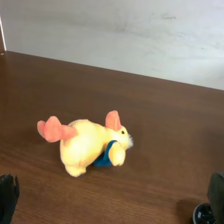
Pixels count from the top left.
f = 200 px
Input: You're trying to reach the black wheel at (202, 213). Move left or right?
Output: The black wheel at (202, 213)? right.
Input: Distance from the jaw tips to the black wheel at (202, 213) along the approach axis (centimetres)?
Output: I'd say 8.8 centimetres.
